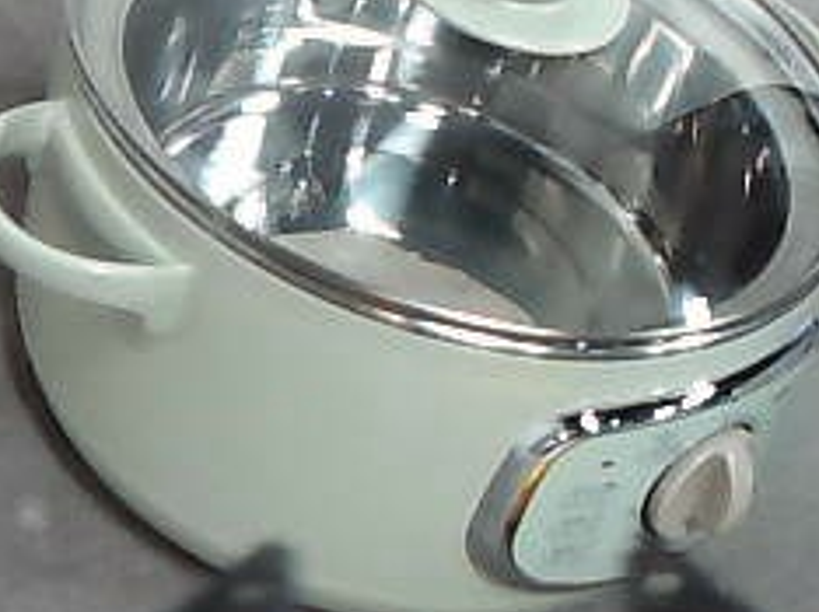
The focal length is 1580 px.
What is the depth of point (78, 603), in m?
0.457
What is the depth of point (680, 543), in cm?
44.5
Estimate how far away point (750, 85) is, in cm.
52.7
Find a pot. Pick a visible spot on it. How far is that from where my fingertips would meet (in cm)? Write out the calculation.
Where the fingertips would meet: pixel (458, 592), depth ≈ 13.3 cm
Pot: pixel (369, 410), depth ≈ 39.6 cm
Ahead = object depth - fingertip depth = 39.6 - 13.3 = 26.3 cm
Right of the fingertips ≈ -2.2 cm
Down from the fingertips ≈ 0.8 cm
Distance = √(ahead² + right² + down²) = √(26.3² + (-2.2)² + 0.8²) = 26.4 cm
